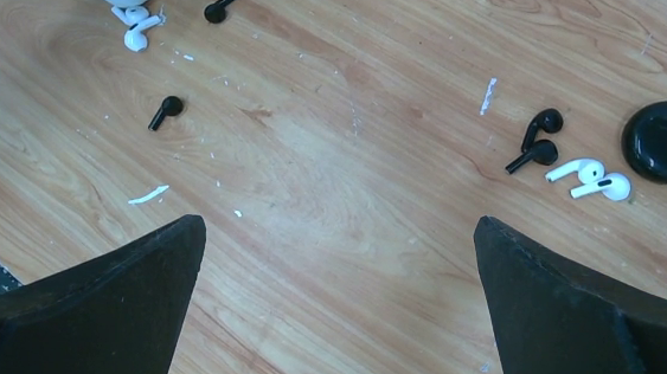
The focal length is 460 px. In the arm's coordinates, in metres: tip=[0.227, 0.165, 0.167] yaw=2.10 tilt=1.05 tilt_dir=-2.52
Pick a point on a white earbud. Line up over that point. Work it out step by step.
White earbud: pixel (615, 186)
Spot straight below the gripper: (387, 239)
Gap right in the picture ≈ 0.137 m
Gap up in the picture ≈ 0.030 m
Picture right, in the arm's axes = (cos(yaw), sin(yaw)) = (cos(2.10), sin(2.10)) = (-0.505, 0.863)
Picture up, in the arm's axes = (-sin(yaw), cos(yaw)) = (-0.863, -0.505)
Move = gap right × picture right + gap up × picture up = 0.137 × (-0.505, 0.863) + 0.030 × (-0.863, -0.505) = (-0.095, 0.103) m
New position = tip + move = (0.227, 0.165) + (-0.095, 0.103) = (0.132, 0.268) m
Length of the move = √((-0.095)² + 0.103²) = 0.140 m
Lined up before moving (within 0.02 m)? 0.140 ≥ 0.02, so no
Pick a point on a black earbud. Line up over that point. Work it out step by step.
Black earbud: pixel (549, 121)
Spot straight below the gripper: (387, 239)
Gap right in the picture ≈ 0.102 m
Gap up in the picture ≈ 0.072 m
Picture right, in the arm's axes = (cos(yaw), sin(yaw)) = (cos(2.10), sin(2.10)) = (-0.505, 0.863)
Picture up, in the arm's axes = (-sin(yaw), cos(yaw)) = (-0.863, -0.505)
Move = gap right × picture right + gap up × picture up = 0.102 × (-0.505, 0.863) + 0.072 × (-0.863, -0.505) = (-0.114, 0.052) m
New position = tip + move = (0.227, 0.165) + (-0.114, 0.052) = (0.113, 0.217) m
Length of the move = √((-0.114)² + 0.052²) = 0.125 m
Lined up before moving (within 0.02 m)? 0.125 ≥ 0.02, so no
